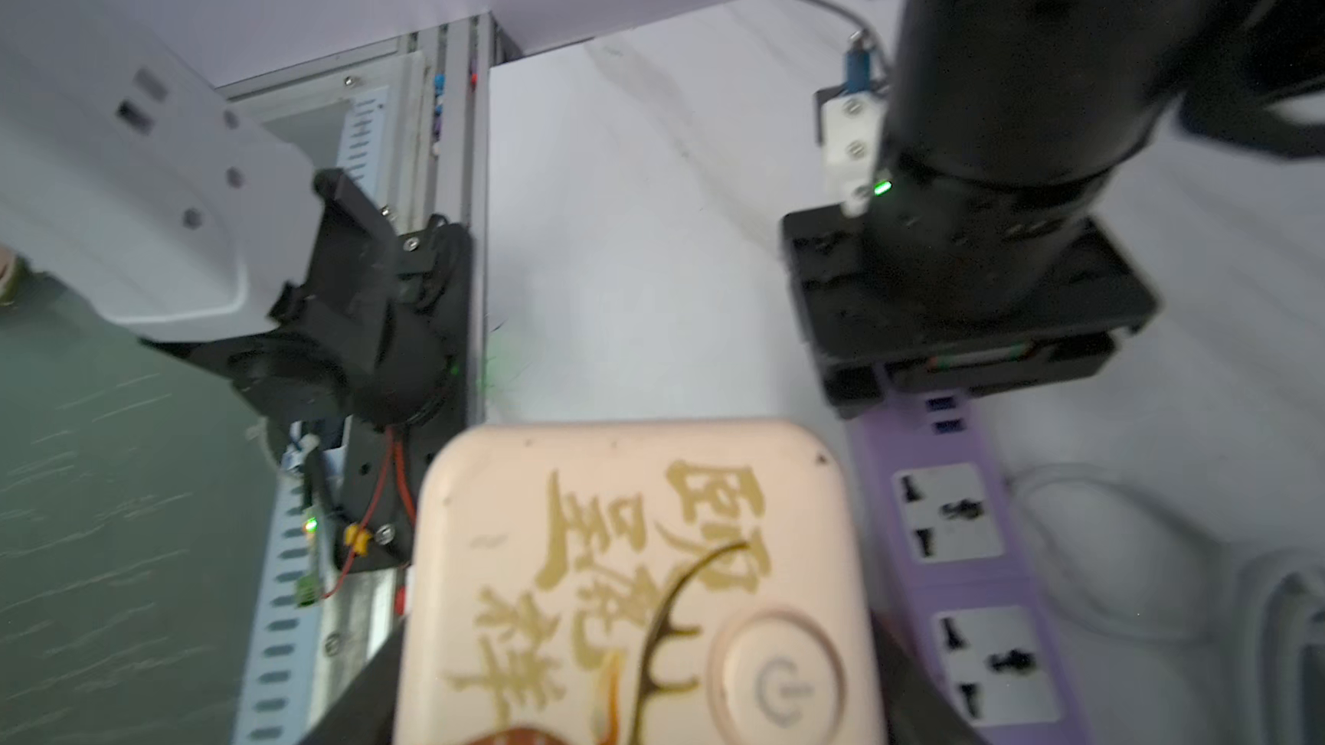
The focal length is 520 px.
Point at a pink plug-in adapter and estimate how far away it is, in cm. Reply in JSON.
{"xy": [636, 595], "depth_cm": 5.9}
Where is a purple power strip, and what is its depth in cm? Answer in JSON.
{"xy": [950, 564], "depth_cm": 19.5}
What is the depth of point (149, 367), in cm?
37.8
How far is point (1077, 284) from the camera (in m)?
0.163
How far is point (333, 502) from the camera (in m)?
0.293
